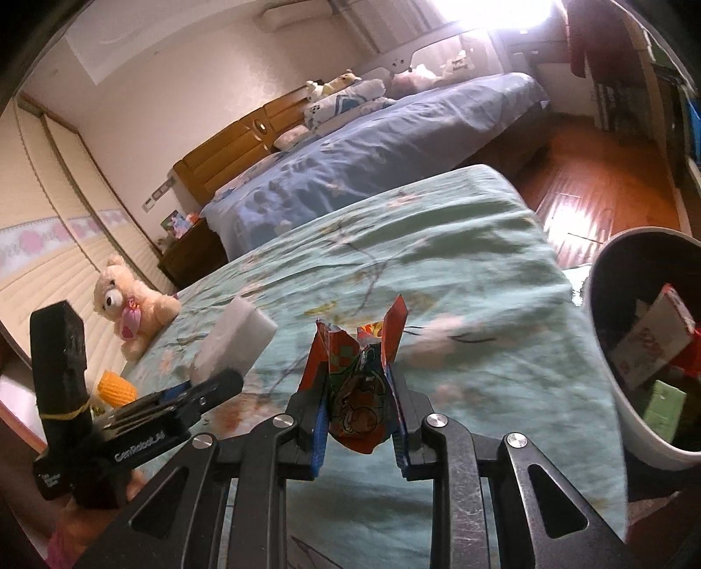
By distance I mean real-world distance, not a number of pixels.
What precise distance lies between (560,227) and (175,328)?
1.186 meters

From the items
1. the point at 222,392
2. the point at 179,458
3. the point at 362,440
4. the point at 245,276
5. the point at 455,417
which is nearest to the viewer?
the point at 179,458

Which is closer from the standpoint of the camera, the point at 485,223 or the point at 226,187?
the point at 485,223

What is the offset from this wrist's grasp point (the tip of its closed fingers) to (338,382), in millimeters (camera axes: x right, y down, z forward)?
(-8, -5, -29)

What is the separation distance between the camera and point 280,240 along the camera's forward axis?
0.425 m

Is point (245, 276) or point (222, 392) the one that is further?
point (245, 276)

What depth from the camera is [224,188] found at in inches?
70.51

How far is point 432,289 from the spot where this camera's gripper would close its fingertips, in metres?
0.090

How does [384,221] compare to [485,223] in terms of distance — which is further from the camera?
[384,221]

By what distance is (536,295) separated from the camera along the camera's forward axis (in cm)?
13.7

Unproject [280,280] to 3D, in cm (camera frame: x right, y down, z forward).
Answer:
(-9.1, -2.5, 32.1)

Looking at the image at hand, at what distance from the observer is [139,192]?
164.8cm

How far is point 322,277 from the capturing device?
276 mm

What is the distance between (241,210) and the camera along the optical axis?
556mm

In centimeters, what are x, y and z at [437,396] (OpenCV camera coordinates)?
(4.4, 5.1, 13.3)

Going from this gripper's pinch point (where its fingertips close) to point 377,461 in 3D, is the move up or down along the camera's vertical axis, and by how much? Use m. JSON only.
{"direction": "down", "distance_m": 0.047}

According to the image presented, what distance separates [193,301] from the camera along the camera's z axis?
462mm

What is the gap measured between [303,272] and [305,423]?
0.795 feet

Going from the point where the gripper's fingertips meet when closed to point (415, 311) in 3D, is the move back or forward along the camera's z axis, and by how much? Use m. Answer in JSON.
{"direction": "forward", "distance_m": 0.052}

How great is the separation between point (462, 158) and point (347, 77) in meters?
1.304

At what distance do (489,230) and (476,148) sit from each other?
0.775 m

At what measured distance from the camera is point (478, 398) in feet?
0.396

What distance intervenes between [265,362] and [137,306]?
1.368ft

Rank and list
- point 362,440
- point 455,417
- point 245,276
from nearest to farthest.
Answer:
1. point 362,440
2. point 455,417
3. point 245,276

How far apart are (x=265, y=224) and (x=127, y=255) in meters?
1.470

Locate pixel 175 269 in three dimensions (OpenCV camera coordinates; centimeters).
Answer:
(-145.8, -25.3, 182.6)

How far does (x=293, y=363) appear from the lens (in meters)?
0.205
